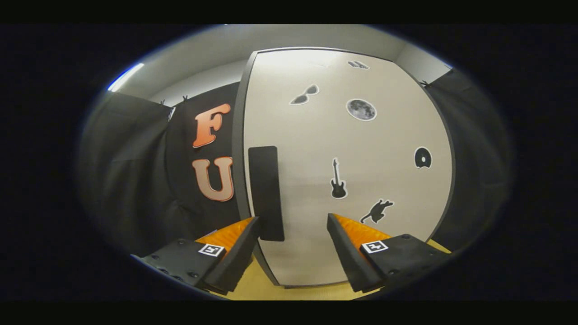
Which is at a greater distance from the camera, the cabinet door near column 361, row 180 or point column 207, row 165? -> point column 207, row 165
Which is at a greater distance from the camera, point column 169, row 182 or point column 390, row 166? -> point column 169, row 182
Which is at a greater distance from the camera, point column 343, row 181 or point column 218, row 241? -> point column 343, row 181
Estimate the distance that separates point column 394, row 202 and the cabinet door near column 361, row 180. Use cm. -> 7.8 centimeters
Point column 382, row 150 is how far from the camera? Use cm. -> 19.6 centimeters
is point column 394, row 202 further away than 9 centimeters from cam -> yes
